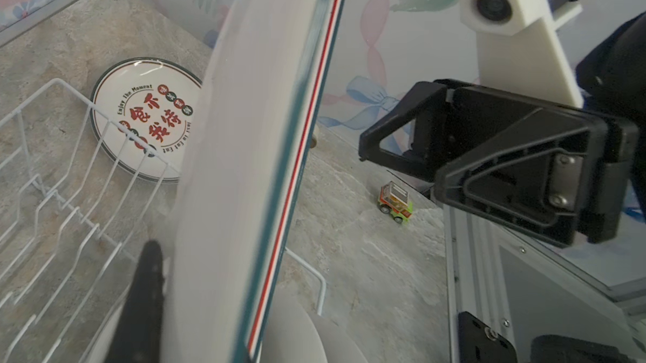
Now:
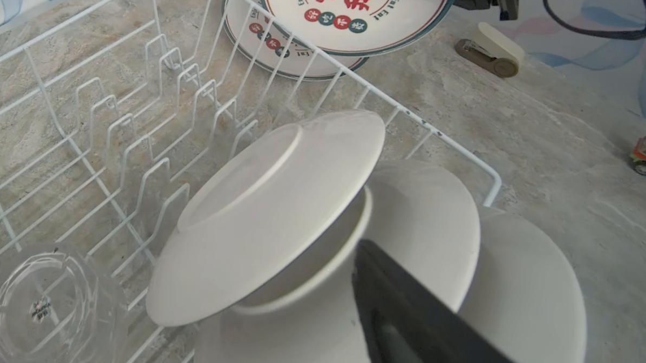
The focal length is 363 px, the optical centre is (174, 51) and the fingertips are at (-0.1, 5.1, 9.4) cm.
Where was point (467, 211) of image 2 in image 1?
[315, 342]
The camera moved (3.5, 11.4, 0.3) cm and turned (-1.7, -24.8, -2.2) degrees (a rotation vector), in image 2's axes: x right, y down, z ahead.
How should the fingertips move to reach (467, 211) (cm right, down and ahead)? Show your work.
Match in image 1: (315, 342)
Lens distortion: small
Corrected for the turn = (315, 342) rotated by (1.7, 24.8, 2.2) degrees = (524, 425)
Shift in y = 425 - 211 = 214 px
Pixels from centre = 425 - 51 = 374 px
Depth = (focal length * move down - pixels from centre * move ahead) / shift = (363 * 11.4 - 374 * 0.3) / 214 = (4138.2 - 112.2) / 214 = 4026 / 214 = 18.8 cm
Right of the camera ~ 15.2 cm
Down from the camera ~ 7.7 cm
Offset = (right, down, depth) - fingertips = (15.2, 7.7, 18.8) - (-0.1, 5.1, 9.4) = (15.3, 2.6, 9.4) cm
If I closed now, would that point be between the fingertips? no
